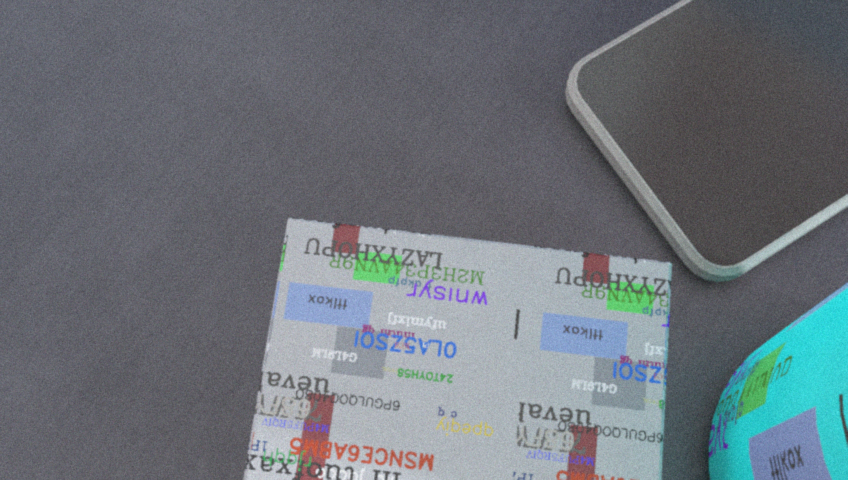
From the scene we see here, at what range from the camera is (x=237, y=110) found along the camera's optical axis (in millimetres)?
280

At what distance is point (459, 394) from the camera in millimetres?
230

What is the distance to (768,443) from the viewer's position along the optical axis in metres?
0.20

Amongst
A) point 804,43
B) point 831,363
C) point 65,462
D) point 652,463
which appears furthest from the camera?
point 804,43

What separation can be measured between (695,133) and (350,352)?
4.17 inches

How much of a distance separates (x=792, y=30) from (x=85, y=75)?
186 millimetres

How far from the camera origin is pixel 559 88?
28.3 centimetres

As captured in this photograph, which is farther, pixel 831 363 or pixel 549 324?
pixel 549 324

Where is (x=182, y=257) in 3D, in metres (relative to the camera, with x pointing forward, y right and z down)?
(0.267, -0.060, 0.004)

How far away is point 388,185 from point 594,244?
54 millimetres

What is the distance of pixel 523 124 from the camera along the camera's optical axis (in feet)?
0.92

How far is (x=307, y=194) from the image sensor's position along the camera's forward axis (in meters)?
0.27

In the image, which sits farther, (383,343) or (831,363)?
(383,343)

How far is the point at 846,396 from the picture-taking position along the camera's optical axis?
0.17m

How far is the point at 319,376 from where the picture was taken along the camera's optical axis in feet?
0.76

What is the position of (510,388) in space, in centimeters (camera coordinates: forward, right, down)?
(23.1, 1.9, 3.2)

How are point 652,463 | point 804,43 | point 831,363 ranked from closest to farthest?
point 831,363 < point 652,463 < point 804,43

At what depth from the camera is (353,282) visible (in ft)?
0.78

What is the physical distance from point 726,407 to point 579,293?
42 mm

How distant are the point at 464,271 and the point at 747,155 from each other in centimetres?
8.3

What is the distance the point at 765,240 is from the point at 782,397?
0.232ft

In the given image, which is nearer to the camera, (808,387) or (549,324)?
(808,387)

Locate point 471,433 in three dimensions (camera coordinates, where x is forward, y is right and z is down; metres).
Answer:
(0.227, 0.010, 0.041)
